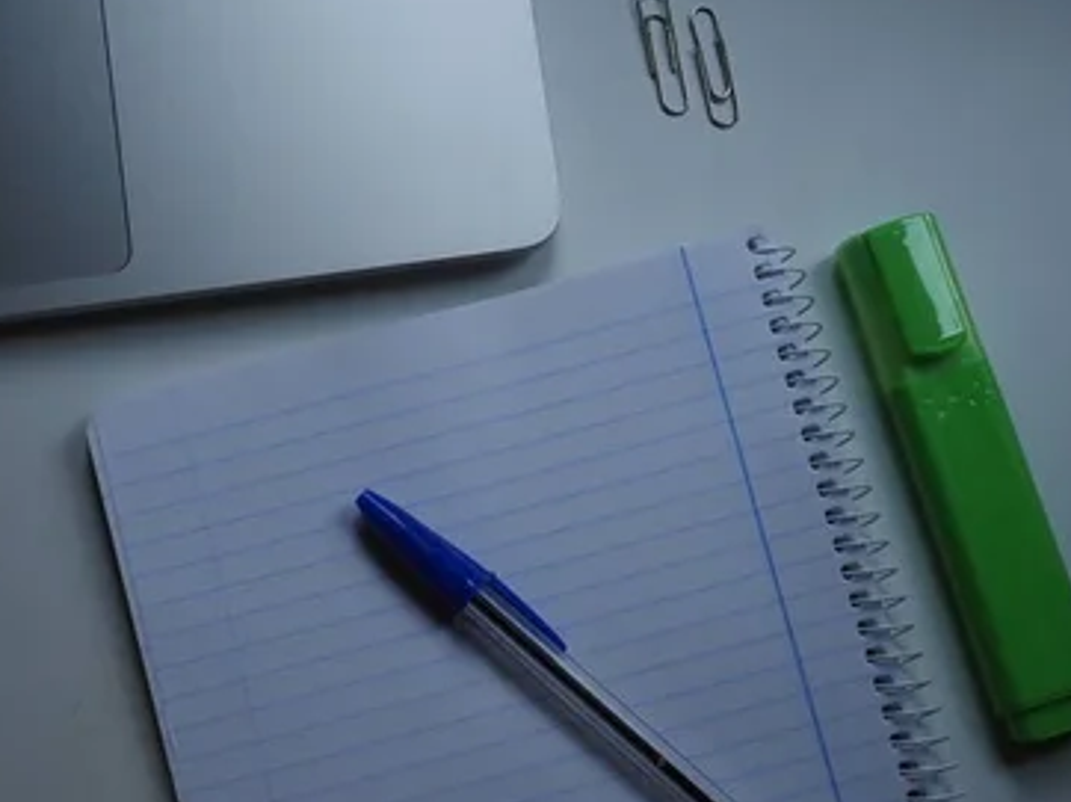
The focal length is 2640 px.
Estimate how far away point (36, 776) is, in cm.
56.7
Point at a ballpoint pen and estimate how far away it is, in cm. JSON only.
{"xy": [616, 726], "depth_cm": 56.1}
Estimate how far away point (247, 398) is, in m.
0.581
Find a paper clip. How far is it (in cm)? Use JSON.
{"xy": [670, 48], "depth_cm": 60.1}
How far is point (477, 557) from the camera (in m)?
0.573
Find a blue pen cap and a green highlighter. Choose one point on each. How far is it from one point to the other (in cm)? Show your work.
Blue pen cap: at (442, 563), depth ~ 56.7 cm
Green highlighter: at (974, 483), depth ~ 56.8 cm
Gap across the image ~ 11.6 cm
Depth gap = 56.8 - 56.7 = 0.1 cm
Straight-line distance = sqrt(gap across the image**2 + depth gap**2) = sqrt(11.6**2 + 0.1**2) = 11.6 cm
